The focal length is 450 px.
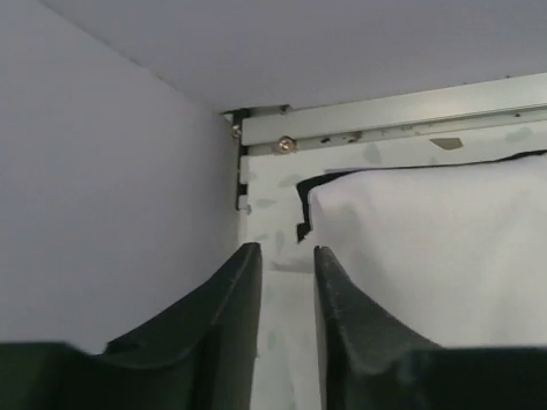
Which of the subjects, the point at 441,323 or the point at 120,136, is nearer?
the point at 441,323

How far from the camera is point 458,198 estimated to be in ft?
0.650

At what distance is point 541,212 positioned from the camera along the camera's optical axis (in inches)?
7.06

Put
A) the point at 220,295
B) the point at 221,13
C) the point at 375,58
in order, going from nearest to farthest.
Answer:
the point at 220,295 < the point at 221,13 < the point at 375,58

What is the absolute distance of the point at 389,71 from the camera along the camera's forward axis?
0.260 m

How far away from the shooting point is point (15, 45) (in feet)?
0.677

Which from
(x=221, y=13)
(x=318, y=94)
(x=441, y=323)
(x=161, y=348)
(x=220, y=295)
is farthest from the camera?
(x=318, y=94)

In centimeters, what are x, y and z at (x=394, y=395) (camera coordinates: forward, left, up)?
(3.3, -0.9, -1.4)

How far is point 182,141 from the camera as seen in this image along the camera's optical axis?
0.309 m

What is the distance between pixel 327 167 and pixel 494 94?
4.37 inches

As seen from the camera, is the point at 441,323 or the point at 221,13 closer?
the point at 441,323

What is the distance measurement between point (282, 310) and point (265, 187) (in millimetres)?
84

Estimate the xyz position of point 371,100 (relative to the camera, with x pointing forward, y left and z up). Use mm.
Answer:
(298, -67, 71)

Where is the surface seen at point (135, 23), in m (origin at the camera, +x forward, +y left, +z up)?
(0.231, 0.070, 0.093)

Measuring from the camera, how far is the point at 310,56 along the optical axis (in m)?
0.250

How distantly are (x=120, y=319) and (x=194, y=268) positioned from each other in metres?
0.065

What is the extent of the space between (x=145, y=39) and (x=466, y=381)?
0.253 m

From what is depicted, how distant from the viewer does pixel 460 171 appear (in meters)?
0.202

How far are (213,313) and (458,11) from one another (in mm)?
181

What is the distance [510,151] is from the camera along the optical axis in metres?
0.234

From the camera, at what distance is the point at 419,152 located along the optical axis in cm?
25.8

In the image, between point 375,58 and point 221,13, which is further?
point 375,58

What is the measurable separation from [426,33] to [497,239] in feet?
0.353
